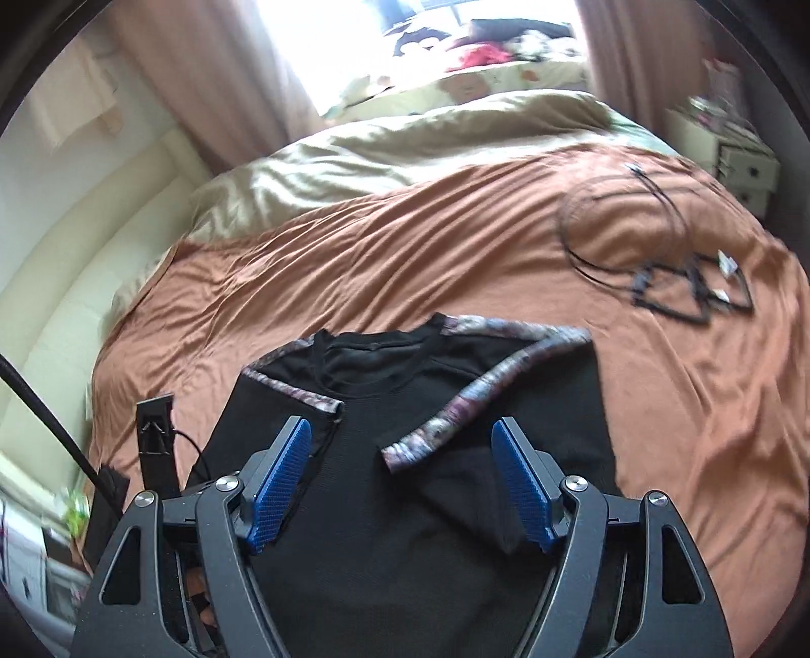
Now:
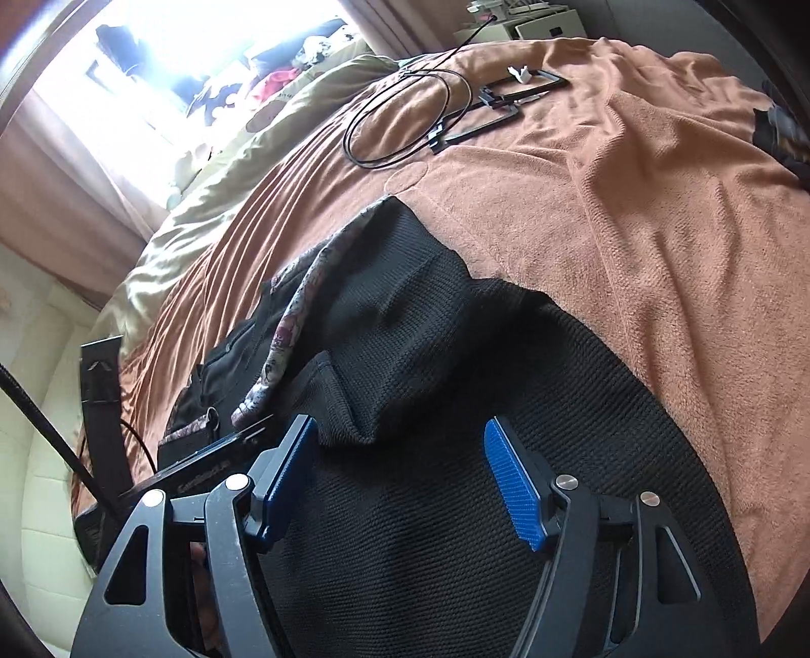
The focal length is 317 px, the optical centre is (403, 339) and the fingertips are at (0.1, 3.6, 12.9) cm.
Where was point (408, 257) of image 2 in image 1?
[579, 415]
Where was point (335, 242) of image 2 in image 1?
[535, 355]
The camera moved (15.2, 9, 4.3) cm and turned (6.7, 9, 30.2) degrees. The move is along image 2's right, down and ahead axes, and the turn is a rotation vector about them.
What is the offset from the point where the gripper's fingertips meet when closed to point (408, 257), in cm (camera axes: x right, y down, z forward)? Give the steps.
Match in image 1: (579, 415)
Lens distortion: too large to triangulate
Depth by eye ≈ 22.3 cm
Right of the camera ≈ 0.3 cm
Down from the camera ≈ -6.0 cm
From the fingertips = (right, down, depth) - fingertips = (0.3, -6.0, 22.3) - (0.1, 3.6, 12.9) = (0.2, -9.6, 9.4) cm
Between the fingers? no
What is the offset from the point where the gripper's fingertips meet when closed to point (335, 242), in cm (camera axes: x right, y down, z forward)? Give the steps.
Match in image 1: (535, 355)
Lens distortion: too large to triangulate
Depth by eye ≈ 26.4 cm
Right of the camera ≈ -6.0 cm
Down from the camera ≈ -8.6 cm
From the fingertips = (right, down, depth) - fingertips = (-6.0, -8.6, 26.4) - (0.1, 3.6, 12.9) = (-6.1, -12.2, 13.5) cm
Between the fingers? no
